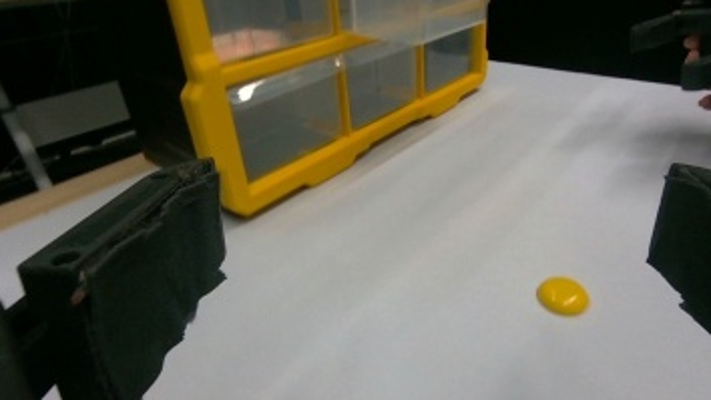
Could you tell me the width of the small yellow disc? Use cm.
2.9 centimetres
